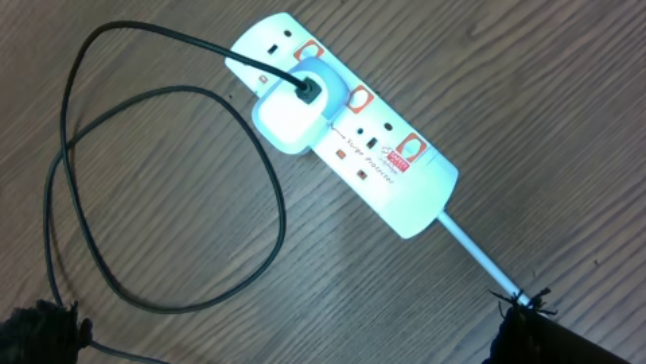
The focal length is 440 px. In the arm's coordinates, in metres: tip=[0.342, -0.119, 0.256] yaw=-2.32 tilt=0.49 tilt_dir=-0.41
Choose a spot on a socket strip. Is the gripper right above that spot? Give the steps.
Socket strip: pixel (381, 157)
Going straight down, the gripper lands at: (348, 219)
Gap right in the picture ≈ 0.026 m
Gap up in the picture ≈ 0.050 m
Picture right, in the arm's axes = (cos(yaw), sin(yaw)) = (cos(-2.32), sin(-2.32)) = (-0.681, -0.732)
Picture up, in the arm's axes = (-sin(yaw), cos(yaw)) = (0.732, -0.681)
Move = gap right × picture right + gap up × picture up = 0.026 × (-0.681, -0.732) + 0.050 × (0.732, -0.681) = (0.019, -0.053) m
Target = tip + move = (0.342, -0.119) + (0.019, -0.053) = (0.361, -0.172) m
Length of the move = √(0.019² + (-0.053)²) = 0.056 m
Lined up (within 0.02 m)? 0.056 ≥ 0.02, so no
